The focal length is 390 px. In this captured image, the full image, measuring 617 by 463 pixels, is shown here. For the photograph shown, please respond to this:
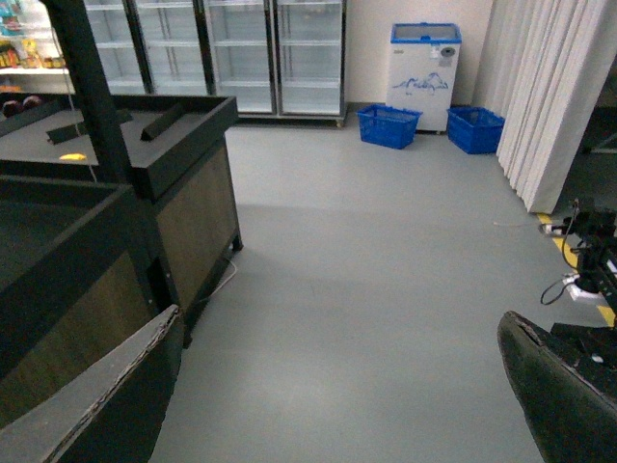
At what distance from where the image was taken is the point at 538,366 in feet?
0.27

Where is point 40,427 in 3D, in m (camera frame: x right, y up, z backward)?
(-0.043, -0.031, -0.061)

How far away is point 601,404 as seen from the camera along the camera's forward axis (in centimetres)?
6.8

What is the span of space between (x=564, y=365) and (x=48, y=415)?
9.6 cm

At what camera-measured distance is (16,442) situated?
0.06 metres

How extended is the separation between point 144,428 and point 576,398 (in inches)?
3.44

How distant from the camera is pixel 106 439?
6.9 centimetres

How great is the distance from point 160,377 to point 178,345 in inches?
0.46

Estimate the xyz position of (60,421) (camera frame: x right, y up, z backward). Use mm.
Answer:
(-41, -30, -62)

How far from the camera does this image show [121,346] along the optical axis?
8.1cm

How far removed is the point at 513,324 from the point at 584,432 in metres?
0.03

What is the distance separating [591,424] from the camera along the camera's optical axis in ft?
0.23

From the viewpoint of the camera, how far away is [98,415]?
66 millimetres

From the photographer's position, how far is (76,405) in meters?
0.07

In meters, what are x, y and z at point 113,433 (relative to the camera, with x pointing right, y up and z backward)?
(-0.036, -0.037, -0.070)

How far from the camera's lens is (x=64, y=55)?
0.79 meters
